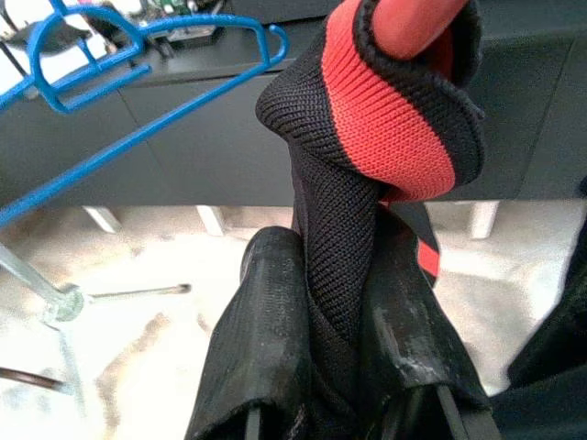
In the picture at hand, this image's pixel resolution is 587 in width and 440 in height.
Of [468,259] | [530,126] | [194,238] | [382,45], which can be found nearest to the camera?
[382,45]

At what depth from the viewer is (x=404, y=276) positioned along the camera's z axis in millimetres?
65

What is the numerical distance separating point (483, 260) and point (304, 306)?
37.60 inches

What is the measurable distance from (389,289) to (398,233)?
0.01m

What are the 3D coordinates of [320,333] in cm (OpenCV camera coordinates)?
(0.4, 2.1, 6.7)

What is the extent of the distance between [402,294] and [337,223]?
0.02 m

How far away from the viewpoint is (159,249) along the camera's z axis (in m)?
1.10

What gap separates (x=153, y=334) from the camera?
916 mm

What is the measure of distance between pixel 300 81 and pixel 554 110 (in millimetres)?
635

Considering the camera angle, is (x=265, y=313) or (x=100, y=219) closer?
(x=265, y=313)

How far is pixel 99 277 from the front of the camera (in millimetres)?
1066

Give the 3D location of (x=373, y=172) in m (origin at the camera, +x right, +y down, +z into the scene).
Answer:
(0.013, -0.008, 0.064)

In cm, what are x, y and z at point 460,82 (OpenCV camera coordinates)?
(2.7, -2.3, 6.1)

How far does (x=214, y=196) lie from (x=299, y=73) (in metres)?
0.81

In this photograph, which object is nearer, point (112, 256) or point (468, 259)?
point (468, 259)

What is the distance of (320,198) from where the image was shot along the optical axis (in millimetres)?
67

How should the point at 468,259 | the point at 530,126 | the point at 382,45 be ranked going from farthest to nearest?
the point at 468,259
the point at 530,126
the point at 382,45

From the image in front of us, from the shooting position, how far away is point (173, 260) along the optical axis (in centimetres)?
106.2

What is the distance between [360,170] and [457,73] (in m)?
0.02

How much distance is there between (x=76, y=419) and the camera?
2.655 feet

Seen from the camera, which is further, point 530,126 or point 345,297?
point 530,126

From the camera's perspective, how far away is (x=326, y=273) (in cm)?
6.8

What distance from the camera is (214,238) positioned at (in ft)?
3.59
